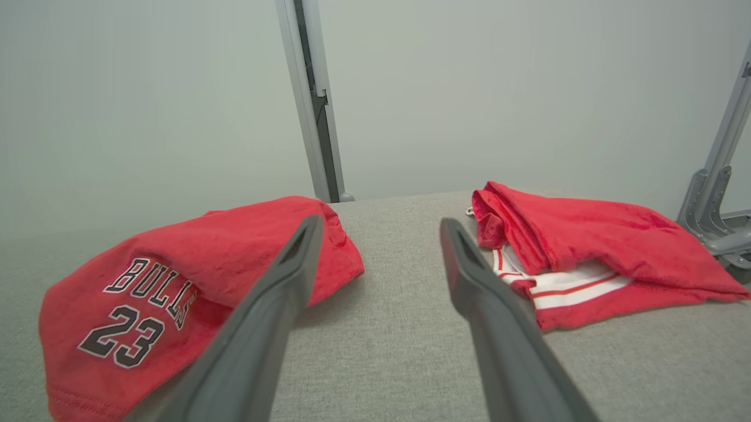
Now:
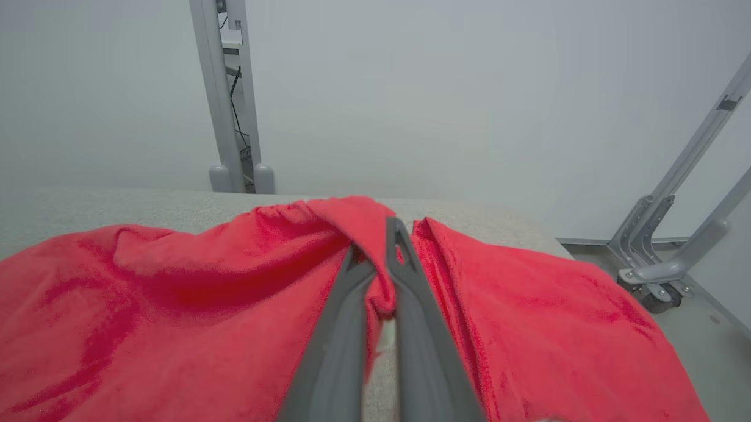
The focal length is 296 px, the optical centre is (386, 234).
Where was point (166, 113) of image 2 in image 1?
[278, 167]
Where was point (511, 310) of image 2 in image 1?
[557, 219]
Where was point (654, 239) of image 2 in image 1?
[724, 215]
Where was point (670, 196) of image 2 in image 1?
[726, 167]
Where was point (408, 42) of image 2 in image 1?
[449, 82]
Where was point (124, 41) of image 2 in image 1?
[250, 120]
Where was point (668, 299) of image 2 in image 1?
[749, 266]
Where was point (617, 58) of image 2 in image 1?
[631, 56]
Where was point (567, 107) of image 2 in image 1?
[595, 104]
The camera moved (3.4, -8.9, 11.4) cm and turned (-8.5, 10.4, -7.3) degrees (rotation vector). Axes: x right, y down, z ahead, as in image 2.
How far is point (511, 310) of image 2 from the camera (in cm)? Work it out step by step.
Match in image 1: (557, 219)
Lens distortion: small
With the camera's turn undone = (557, 219) rotated by (8.5, -10.4, 7.3) degrees = (496, 195)
Disparity in y = 195 - 310 = -115 px
Pixels from centre = 195 - 234 = -39 px
Depth = (focal length * move down - pixels from centre * move ahead) / disparity = (296 * (-8.9) - (-39) * 11.4) / (-115) = (-2634.4 - (-444.6)) / (-115) = -2189.8 / (-115) = 19.0 cm
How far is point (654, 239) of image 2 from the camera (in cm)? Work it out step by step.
Match in image 1: (724, 215)
Lens distortion: too large to triangulate
Depth: about 85.0 cm
